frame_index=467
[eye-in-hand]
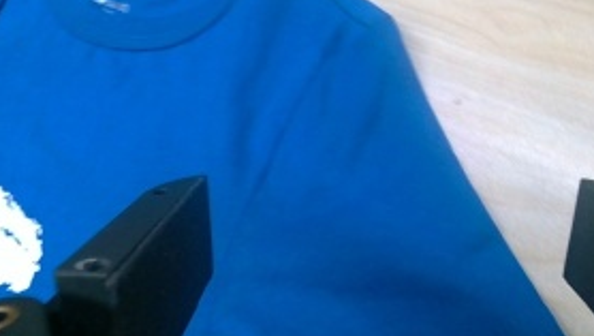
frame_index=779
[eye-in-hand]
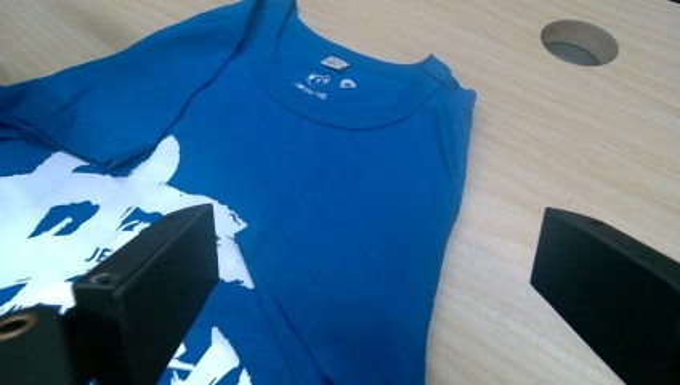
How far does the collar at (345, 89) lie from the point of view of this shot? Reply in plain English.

The distance between the camera and the collar at (345, 89) comes out to 21.5 cm.

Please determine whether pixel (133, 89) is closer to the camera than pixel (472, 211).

No.

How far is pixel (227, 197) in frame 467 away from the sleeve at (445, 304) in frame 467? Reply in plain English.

The actual distance between pixel (227, 197) in frame 467 and the sleeve at (445, 304) in frame 467 is close to 7.6 cm.

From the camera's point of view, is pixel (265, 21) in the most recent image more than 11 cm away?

Yes.

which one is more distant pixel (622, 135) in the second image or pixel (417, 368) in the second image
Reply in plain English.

Between pixel (622, 135) in the second image and pixel (417, 368) in the second image, the one lying at greater depth is pixel (622, 135) in the second image.

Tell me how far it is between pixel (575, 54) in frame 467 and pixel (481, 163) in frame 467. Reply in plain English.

Pixel (575, 54) in frame 467 and pixel (481, 163) in frame 467 sit about 4.9 cm from each other.

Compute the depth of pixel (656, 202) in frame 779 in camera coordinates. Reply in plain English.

By my estimate, pixel (656, 202) in frame 779 is 17.3 cm from the camera.

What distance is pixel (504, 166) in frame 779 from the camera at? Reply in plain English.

The z-distance from the camera to pixel (504, 166) in frame 779 is 18.7 cm.

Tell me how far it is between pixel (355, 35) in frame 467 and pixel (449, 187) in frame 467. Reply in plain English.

In the real scene, pixel (355, 35) in frame 467 and pixel (449, 187) in frame 467 are separated by 6.5 cm, point to point.

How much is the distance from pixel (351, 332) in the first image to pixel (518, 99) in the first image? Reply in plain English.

Straight-line distance, pixel (351, 332) in the first image to pixel (518, 99) in the first image: 8.8 cm.

